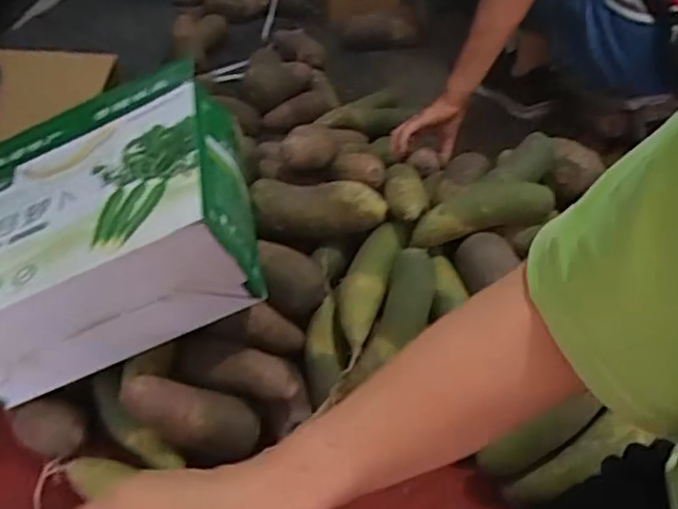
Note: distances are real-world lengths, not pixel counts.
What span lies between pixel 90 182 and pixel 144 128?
0.093m

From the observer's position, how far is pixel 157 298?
26.81 inches

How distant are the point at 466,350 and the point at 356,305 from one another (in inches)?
16.86

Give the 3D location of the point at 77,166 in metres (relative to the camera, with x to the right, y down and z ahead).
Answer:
(-0.320, -0.107, 0.783)

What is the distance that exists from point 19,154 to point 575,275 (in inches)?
31.27

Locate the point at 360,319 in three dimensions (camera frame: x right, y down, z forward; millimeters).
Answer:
(25, 77, 743)

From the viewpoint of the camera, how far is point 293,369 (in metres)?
0.774

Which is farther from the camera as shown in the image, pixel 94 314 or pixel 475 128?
pixel 475 128

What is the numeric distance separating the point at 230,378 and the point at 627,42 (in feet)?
2.609

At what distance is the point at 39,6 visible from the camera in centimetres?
168.4

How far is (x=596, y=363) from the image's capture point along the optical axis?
0.296m

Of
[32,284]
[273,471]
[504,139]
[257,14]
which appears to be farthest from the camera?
[257,14]

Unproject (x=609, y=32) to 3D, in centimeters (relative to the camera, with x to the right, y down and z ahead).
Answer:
(43.3, -35.3, 102.1)

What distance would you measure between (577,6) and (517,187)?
44.9 centimetres

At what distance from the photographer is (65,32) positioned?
1753 millimetres

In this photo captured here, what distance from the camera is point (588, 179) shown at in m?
0.905

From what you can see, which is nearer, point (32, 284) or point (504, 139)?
point (32, 284)

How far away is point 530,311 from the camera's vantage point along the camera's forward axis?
0.327 m

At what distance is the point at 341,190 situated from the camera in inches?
33.30

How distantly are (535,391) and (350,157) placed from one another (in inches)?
24.49

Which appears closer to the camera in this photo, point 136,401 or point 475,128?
point 136,401

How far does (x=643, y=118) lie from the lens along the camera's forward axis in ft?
3.423

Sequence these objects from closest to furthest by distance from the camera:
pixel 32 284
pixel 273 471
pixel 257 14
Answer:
1. pixel 273 471
2. pixel 32 284
3. pixel 257 14
